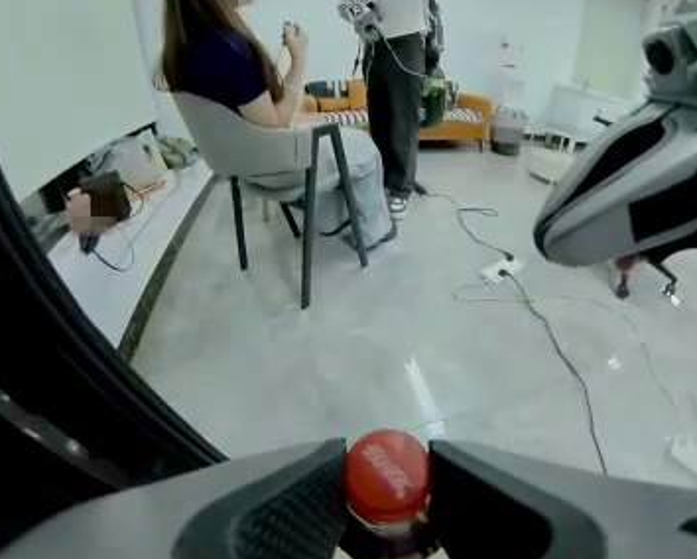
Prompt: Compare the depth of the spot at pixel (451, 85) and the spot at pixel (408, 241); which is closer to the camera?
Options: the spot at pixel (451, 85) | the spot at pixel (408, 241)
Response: the spot at pixel (408, 241)

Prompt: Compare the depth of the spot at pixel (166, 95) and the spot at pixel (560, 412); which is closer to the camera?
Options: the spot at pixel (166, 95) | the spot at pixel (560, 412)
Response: the spot at pixel (560, 412)

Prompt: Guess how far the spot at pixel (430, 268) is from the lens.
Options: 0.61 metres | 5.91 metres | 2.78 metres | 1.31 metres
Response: 1.31 metres

